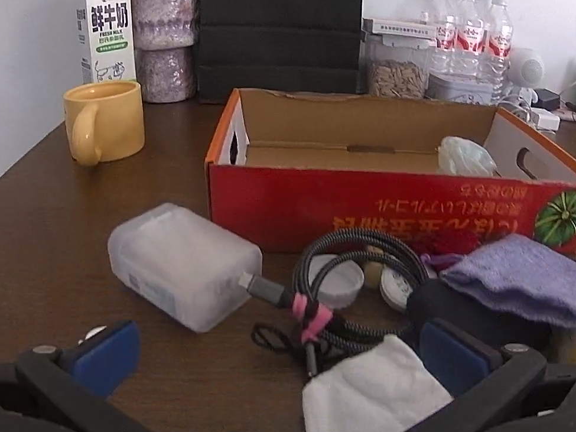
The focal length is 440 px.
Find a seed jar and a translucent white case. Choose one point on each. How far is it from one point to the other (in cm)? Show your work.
Seed jar: pixel (395, 61), depth ≈ 66.9 cm
Translucent white case: pixel (184, 266), depth ≈ 24.9 cm
Difference across the image ≈ 36.6 cm
Depth difference = 66.9 - 24.9 = 42.0 cm
Straight-line distance = √(difference across the image² + depth difference²) = √(36.6² + 42.0²) = 55.7 cm
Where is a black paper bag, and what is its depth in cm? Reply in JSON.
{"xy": [281, 2], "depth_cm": 62.5}
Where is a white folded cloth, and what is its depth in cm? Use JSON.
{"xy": [372, 389], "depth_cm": 19.6}
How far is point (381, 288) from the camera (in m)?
0.280
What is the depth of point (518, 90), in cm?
75.9
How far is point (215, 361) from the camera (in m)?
0.237
